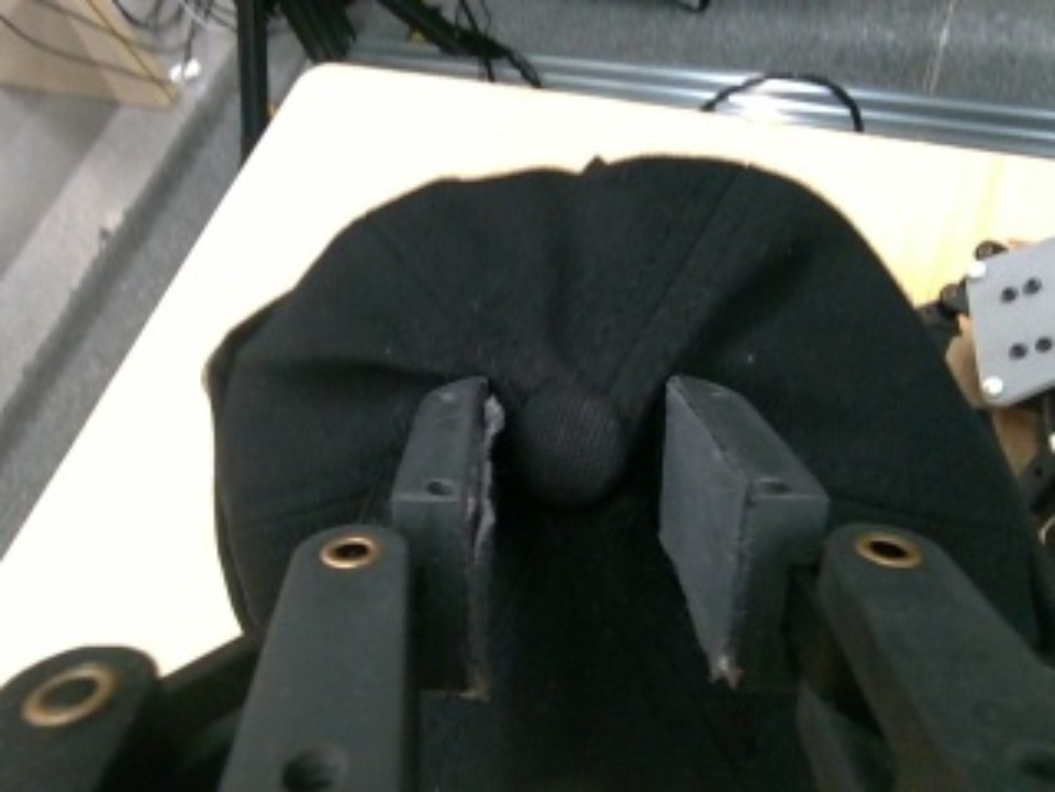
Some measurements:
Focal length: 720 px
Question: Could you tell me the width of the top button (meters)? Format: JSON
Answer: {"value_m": 0.017}

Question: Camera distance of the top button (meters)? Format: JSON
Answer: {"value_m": 0.102}

